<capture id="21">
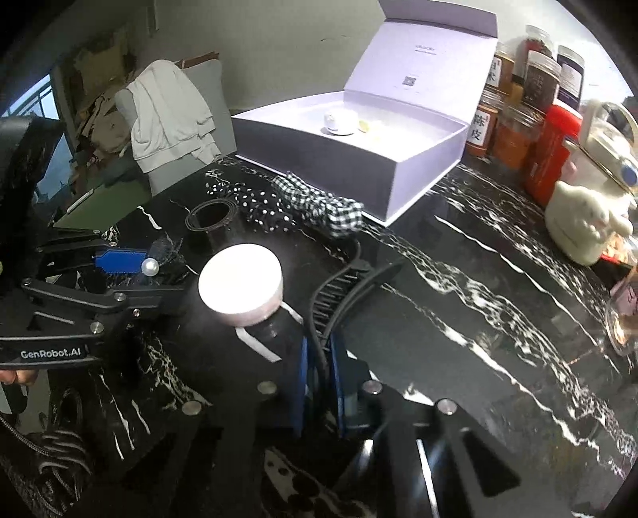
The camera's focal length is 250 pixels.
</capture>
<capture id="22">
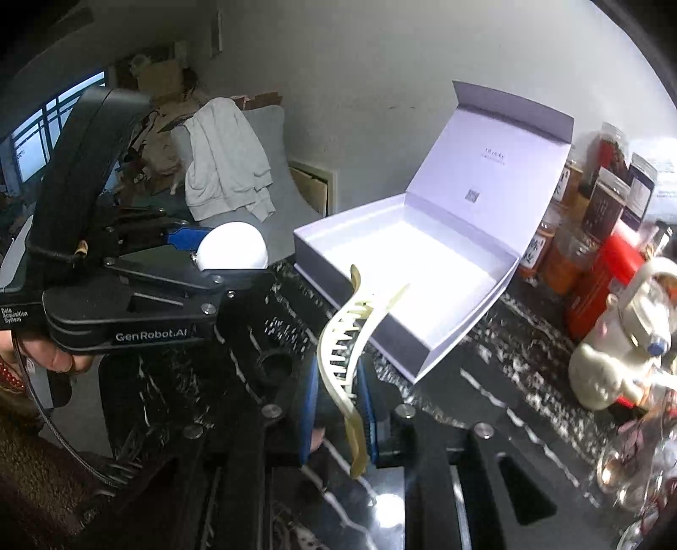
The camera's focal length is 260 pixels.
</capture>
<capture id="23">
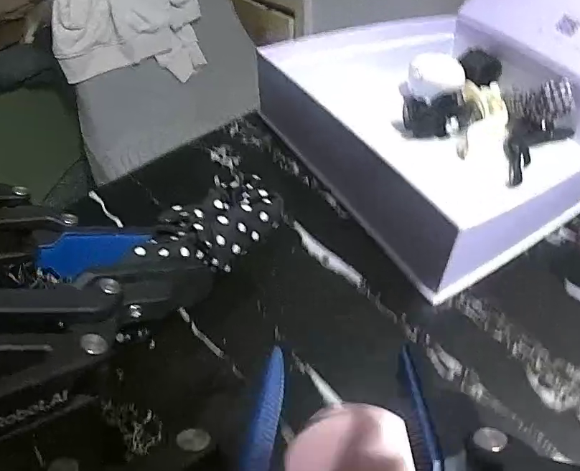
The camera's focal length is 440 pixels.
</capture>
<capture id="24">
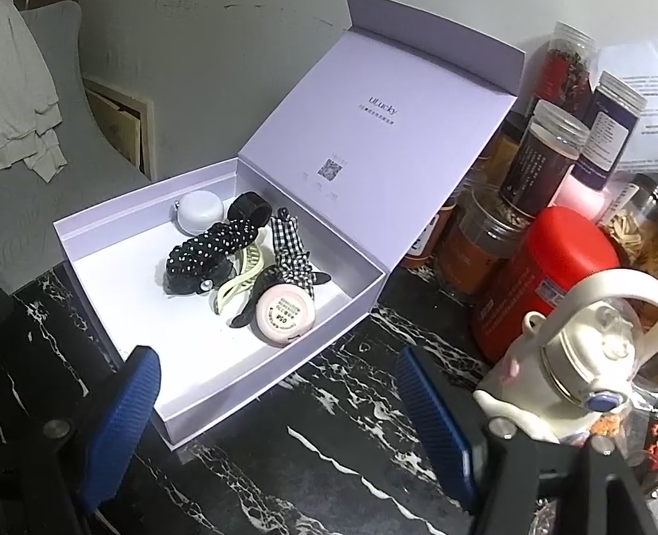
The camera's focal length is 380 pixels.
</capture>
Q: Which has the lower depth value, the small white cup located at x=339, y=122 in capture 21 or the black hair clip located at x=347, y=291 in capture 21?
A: The black hair clip
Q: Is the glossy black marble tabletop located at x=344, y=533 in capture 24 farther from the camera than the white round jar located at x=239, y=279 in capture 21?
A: Yes
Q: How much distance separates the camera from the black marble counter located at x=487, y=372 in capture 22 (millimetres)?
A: 242 mm
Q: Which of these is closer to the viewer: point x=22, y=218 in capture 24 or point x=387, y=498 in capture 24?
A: Point x=387, y=498 in capture 24
